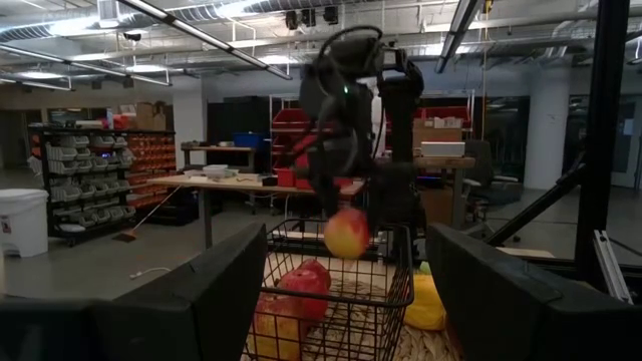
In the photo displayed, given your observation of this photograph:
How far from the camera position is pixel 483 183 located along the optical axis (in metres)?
3.449

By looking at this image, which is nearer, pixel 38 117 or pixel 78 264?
pixel 78 264

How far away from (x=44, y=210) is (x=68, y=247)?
44.3 centimetres

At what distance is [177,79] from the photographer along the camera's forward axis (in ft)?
18.175

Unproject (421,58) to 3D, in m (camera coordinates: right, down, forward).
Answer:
(1.462, -1.849, 4.783)

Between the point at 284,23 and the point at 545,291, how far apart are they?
5149 millimetres

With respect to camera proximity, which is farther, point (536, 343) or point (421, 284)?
point (421, 284)

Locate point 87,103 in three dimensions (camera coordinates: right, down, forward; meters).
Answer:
(-4.049, -1.375, 5.531)

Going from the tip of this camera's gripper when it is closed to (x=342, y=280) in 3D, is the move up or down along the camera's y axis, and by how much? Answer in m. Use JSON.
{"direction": "down", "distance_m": 0.172}

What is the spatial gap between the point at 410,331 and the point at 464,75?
206.55 inches

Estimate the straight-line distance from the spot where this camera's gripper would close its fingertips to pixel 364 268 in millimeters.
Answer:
639

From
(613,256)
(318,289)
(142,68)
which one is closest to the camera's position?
(318,289)

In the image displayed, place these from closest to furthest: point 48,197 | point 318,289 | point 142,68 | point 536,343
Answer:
point 536,343 < point 318,289 < point 48,197 < point 142,68

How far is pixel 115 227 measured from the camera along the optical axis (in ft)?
12.828

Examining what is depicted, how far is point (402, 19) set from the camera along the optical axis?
4162mm

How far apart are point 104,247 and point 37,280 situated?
28.30 inches

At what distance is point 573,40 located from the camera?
4137 mm

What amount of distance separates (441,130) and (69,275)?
364.2 centimetres

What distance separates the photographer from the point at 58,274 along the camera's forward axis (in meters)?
2.726

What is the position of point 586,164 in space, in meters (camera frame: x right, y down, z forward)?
(0.532, -0.038, 0.648)

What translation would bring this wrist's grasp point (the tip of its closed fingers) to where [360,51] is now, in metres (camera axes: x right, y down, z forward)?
(0.043, -0.204, 0.344)

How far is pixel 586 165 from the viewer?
0.648m

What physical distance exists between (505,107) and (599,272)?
5.063 metres

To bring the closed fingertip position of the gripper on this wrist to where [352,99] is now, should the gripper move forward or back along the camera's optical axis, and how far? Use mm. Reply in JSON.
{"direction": "forward", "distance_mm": 304}

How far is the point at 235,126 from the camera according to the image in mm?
4699

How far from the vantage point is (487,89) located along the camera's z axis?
5015 millimetres

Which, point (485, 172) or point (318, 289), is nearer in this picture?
point (318, 289)
